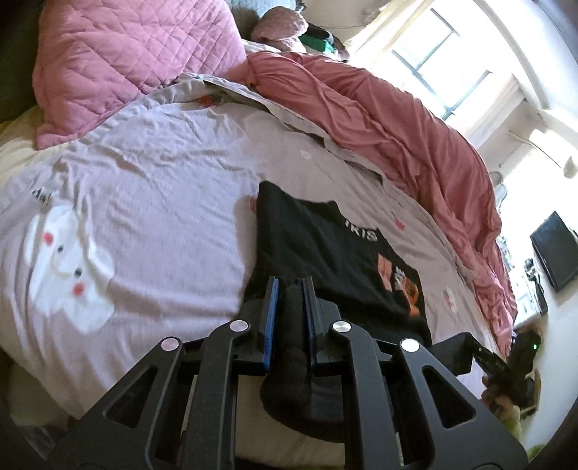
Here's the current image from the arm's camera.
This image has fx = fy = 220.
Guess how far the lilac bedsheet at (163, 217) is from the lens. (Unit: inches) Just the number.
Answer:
8.9
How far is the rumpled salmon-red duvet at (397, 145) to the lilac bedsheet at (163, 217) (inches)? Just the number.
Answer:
28.1
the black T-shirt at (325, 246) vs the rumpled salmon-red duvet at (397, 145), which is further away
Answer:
rumpled salmon-red duvet
